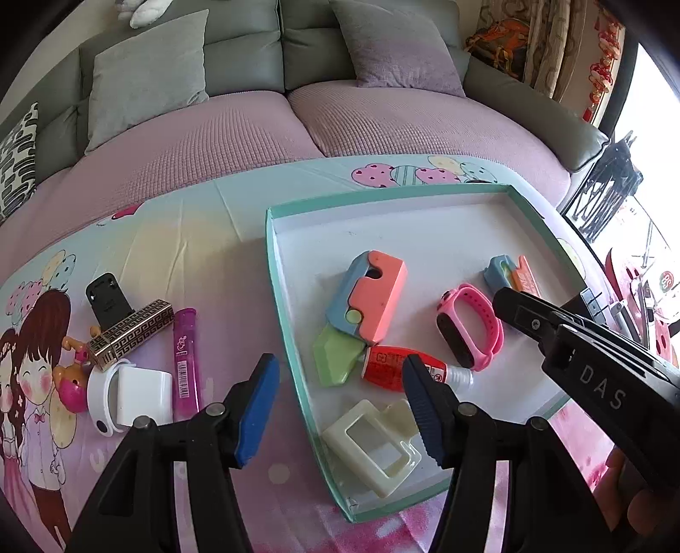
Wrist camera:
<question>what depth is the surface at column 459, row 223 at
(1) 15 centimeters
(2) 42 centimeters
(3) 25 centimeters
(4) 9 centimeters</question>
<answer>(3)</answer>
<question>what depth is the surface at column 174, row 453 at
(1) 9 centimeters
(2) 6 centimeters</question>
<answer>(2)</answer>
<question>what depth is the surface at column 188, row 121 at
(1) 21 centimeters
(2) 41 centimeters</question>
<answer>(2)</answer>
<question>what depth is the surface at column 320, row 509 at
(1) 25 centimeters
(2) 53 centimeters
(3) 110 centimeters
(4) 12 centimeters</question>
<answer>(4)</answer>
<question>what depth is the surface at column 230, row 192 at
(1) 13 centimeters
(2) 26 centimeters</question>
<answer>(2)</answer>
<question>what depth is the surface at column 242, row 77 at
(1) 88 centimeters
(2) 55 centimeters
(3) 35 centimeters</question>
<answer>(2)</answer>
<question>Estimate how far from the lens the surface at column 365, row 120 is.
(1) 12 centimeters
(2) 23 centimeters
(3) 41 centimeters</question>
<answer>(3)</answer>
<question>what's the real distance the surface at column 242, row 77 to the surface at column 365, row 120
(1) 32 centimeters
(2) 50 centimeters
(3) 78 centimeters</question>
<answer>(2)</answer>
